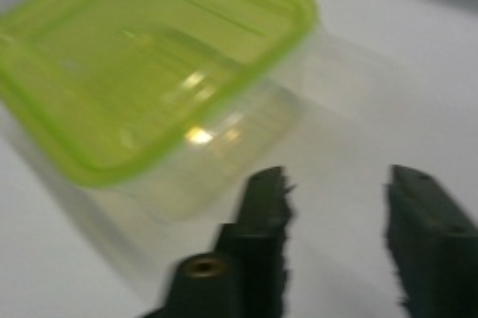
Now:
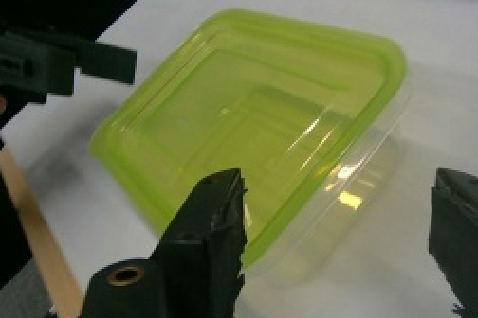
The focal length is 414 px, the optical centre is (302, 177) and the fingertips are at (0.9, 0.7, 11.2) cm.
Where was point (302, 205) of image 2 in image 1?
[184, 137]
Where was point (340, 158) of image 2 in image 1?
[231, 100]
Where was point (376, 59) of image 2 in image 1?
[290, 9]
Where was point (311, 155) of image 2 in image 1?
[201, 93]
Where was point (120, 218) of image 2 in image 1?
out of view
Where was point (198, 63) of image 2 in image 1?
out of view
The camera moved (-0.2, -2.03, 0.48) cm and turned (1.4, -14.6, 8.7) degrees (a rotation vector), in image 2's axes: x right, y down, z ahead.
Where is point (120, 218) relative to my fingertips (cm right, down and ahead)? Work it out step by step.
Match in image 1: out of view, so can't triangulate
Depth by eye ≈ 26.0 cm
Right of the camera = (x - centre x) · depth / focal length = (120 - 302) · 26.0 / 414 = -11.4 cm
Down from the camera = (y - centre y) · depth / focal length = (218 - 177) · 26.0 / 414 = 2.6 cm
From the fingertips = (right, down, depth) - fingertips = (-11.4, 2.6, 26.0) - (0.9, 0.7, 11.2) = (-12.3, 1.9, 14.8) cm
If I closed now, would that point be between the fingertips? no
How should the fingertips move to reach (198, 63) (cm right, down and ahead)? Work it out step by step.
Match in image 1: out of view, so can't triangulate
Depth by eye ≈ 22.7 cm
Right of the camera = (x - centre x) · depth / focal length = (198 - 302) · 22.7 / 414 = -5.7 cm
Down from the camera = (y - centre y) · depth / focal length = (63 - 177) · 22.7 / 414 = -6.3 cm
From the fingertips = (right, down, depth) - fingertips = (-5.7, -6.3, 22.7) - (0.9, 0.7, 11.2) = (-6.6, -7.0, 11.5) cm
If I closed now, would that point be between the fingertips? no
